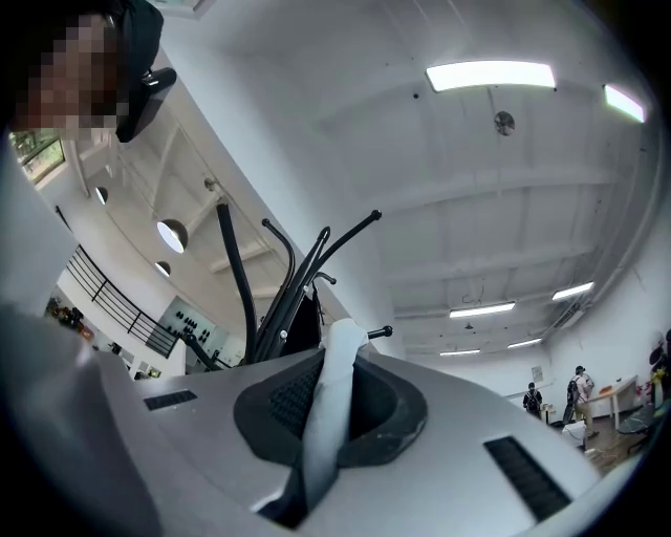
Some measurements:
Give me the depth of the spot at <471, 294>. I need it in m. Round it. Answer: 2.88 meters
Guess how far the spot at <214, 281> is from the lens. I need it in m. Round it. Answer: 5.01 meters
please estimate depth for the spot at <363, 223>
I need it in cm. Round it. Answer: 32 centimeters
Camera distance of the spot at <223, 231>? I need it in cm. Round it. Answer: 15 centimeters
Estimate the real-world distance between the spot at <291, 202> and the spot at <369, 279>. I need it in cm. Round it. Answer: 176 centimeters
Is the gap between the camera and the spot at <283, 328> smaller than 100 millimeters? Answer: no
